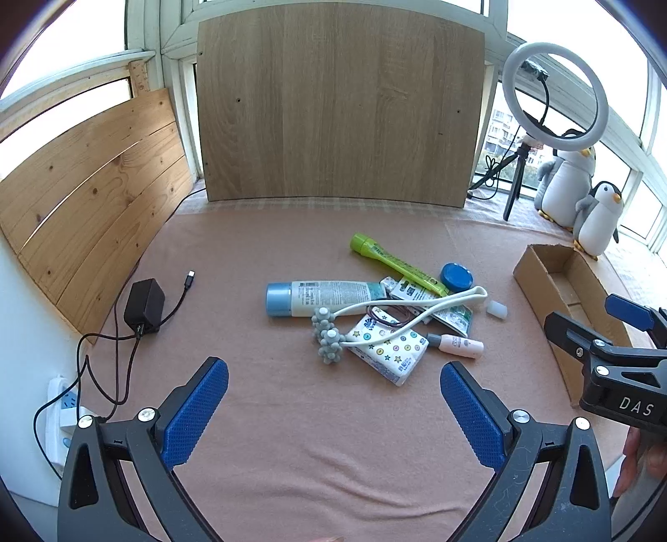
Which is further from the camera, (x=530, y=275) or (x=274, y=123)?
(x=274, y=123)

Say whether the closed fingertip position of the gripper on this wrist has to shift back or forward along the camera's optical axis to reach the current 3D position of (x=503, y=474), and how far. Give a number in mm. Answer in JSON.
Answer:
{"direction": "back", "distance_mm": 91}

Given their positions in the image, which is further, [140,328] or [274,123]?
[274,123]

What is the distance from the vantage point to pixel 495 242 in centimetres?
41.6

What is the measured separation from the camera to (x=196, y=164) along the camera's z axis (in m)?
0.527

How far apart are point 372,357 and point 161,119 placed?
1.912ft

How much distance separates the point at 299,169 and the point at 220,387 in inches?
17.37

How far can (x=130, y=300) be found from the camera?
0.253m

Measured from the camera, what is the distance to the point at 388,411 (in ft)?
0.747

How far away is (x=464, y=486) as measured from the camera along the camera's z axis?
0.550 feet

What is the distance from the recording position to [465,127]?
0.382m

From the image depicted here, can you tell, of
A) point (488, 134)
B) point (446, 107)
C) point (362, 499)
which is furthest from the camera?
point (488, 134)

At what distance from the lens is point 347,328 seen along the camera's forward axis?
0.291 meters

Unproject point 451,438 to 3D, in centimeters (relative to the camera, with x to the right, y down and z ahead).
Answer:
(11.7, 15.5, 20.5)

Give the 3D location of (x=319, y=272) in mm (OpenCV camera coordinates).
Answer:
(-21, -17, 350)

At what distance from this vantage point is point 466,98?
344 mm

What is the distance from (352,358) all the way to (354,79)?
442mm

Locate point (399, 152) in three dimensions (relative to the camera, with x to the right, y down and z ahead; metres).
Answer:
(0.121, -0.248, 0.426)

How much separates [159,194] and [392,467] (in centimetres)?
57.6

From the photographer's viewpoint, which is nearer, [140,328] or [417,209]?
[140,328]

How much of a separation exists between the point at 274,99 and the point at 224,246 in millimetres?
280

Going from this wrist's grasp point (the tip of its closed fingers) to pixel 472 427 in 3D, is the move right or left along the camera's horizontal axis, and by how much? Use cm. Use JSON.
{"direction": "right", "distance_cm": 4.9}

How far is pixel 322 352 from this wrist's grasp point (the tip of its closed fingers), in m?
0.124

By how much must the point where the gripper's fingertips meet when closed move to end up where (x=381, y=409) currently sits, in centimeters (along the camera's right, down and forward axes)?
(4.6, 8.9, 9.9)

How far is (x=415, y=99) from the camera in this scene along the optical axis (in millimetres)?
358

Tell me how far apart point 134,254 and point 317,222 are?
0.334 meters

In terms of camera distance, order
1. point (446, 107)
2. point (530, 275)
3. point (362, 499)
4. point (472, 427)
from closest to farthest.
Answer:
point (472, 427) → point (362, 499) → point (530, 275) → point (446, 107)
